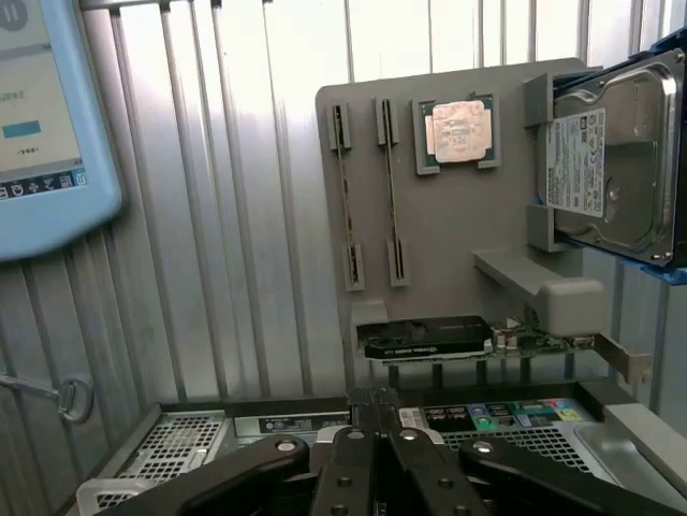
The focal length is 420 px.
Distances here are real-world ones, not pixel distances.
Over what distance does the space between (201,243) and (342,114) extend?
0.525 feet

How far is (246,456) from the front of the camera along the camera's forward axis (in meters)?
0.096

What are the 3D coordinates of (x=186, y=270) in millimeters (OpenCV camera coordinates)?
(-135, 6, 365)

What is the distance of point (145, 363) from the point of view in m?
0.384

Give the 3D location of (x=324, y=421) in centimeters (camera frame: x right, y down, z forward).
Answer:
(-1.6, 14.1, 37.6)

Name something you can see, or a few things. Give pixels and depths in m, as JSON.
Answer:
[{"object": "processor", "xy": [456, 131], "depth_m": 0.317}, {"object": "ram", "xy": [392, 194], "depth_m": 0.335}]

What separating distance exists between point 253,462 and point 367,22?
1.072 feet

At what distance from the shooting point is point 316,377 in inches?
15.07

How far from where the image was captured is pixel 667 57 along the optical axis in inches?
7.53

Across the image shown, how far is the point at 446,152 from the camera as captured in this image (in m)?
0.321

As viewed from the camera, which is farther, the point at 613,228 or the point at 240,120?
the point at 240,120

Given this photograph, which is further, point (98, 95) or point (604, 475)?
point (98, 95)

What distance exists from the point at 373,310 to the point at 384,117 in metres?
0.149

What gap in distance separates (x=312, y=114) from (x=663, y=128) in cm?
23.1

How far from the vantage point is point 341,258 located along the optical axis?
355 mm

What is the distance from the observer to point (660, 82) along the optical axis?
193mm

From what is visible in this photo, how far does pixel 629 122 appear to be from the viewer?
0.705 feet

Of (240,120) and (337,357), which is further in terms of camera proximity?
(337,357)
